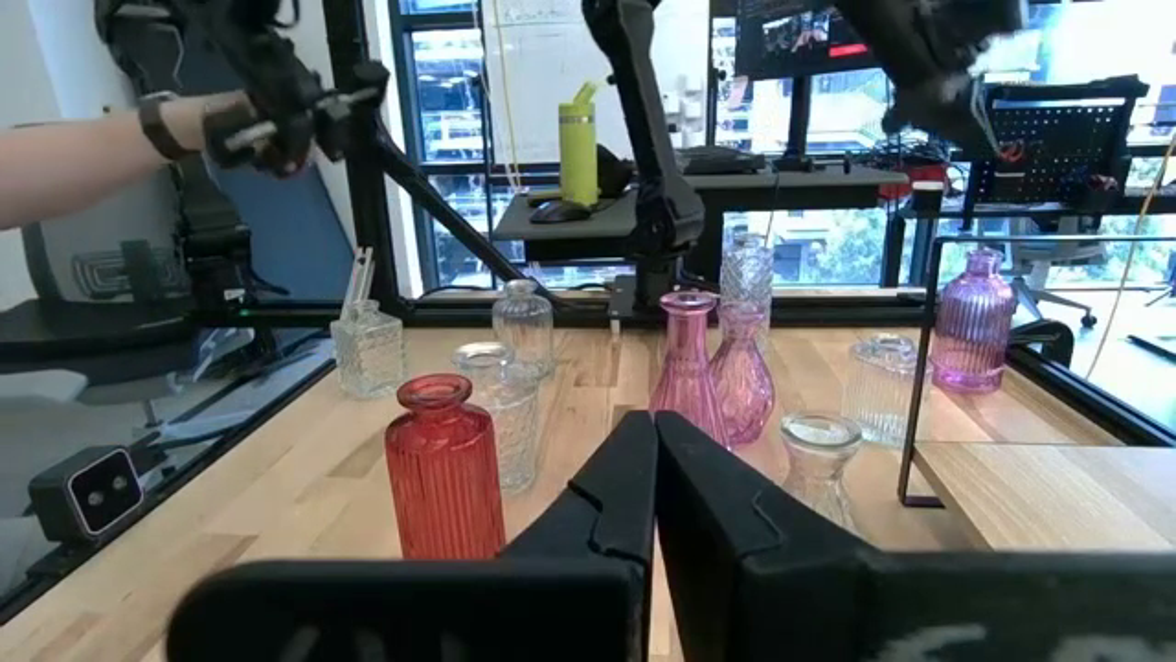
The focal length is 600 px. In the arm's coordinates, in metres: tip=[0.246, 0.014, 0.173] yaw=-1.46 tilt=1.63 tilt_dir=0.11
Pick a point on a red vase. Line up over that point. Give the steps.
Red vase: pixel (438, 440)
Going straight down, the gripper lands: below the picture
Offset right in the picture ≈ -0.087 m
Offset up in the picture ≈ 0.148 m
Picture right, in the arm's axes = (cos(yaw), sin(yaw)) = (cos(-1.46), sin(-1.46)) = (0.111, -0.994)
Picture up, in the arm's axes = (-sin(yaw), cos(yaw)) = (0.994, 0.111)
Move = offset right × picture right + offset up × picture up = -0.087 × (0.111, -0.994) + 0.148 × (0.994, 0.111) = (0.137, 0.103) m
Target = tip + move = (0.246, 0.014) + (0.137, 0.103) = (0.383, 0.117) m
Length of the move = √(0.137² + 0.103²) = 0.171 m
Lined up to begin with (within 0.02 m)? 0.171 ≥ 0.02, so no
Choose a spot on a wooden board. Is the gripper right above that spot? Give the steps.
Wooden board: pixel (291, 497)
Going straight down, the gripper lands: below the picture
Offset right in the picture ≈ -0.239 m
Offset up in the picture ≈ 0.277 m
Picture right, in the arm's axes = (cos(yaw), sin(yaw)) = (cos(-1.46), sin(-1.46)) = (0.111, -0.994)
Picture up, in the arm's axes = (-sin(yaw), cos(yaw)) = (0.994, 0.111)
Move = offset right × picture right + offset up × picture up = -0.239 × (0.111, -0.994) + 0.277 × (0.994, 0.111) = (0.249, 0.268) m
Target = tip + move = (0.246, 0.014) + (0.249, 0.268) = (0.495, 0.282) m
Length of the move = √(0.249² + 0.268²) = 0.366 m
Lined up (within 0.02 m)? 0.366 ≥ 0.02, so no
